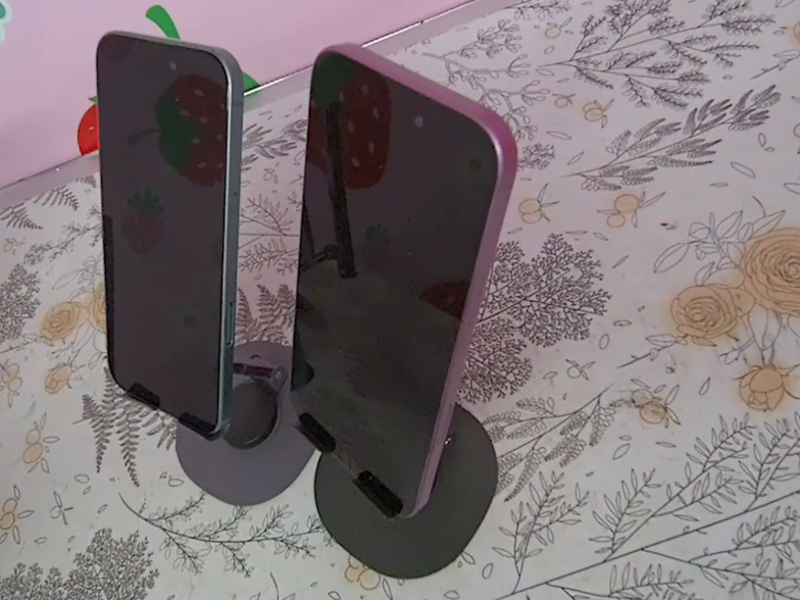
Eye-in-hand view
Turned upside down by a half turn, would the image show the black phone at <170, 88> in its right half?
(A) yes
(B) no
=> (A)
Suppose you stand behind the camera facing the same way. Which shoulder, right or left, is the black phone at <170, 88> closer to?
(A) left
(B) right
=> (A)
